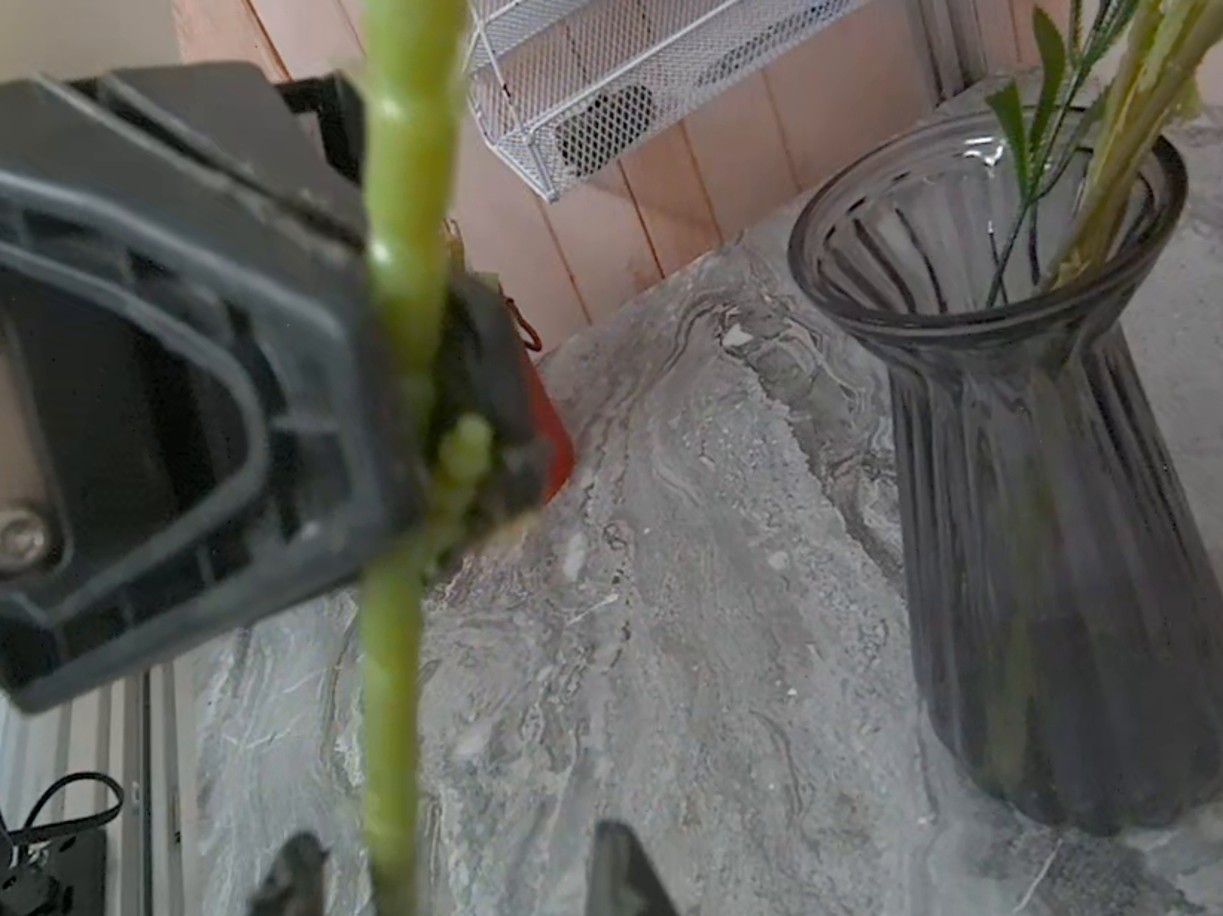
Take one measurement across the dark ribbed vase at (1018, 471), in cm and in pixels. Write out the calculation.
Actual size ≈ 22.7 cm
Opposite edges: (976, 114), (1061, 823)
Size in the image = √((1061 − 976)² + (823 − 114)²) = 714 px
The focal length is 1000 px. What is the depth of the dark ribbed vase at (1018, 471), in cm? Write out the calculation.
Depth = focal length × actual size / size in the image = 1000 × 22.7 / 714 = 31.8 cm
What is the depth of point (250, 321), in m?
0.084
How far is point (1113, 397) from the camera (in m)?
0.282
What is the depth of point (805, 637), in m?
0.452
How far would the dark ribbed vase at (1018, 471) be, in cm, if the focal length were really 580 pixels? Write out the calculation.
Depth = focal length × actual size / size in the image = 580 × 22.7 / 714 = 18.4 cm
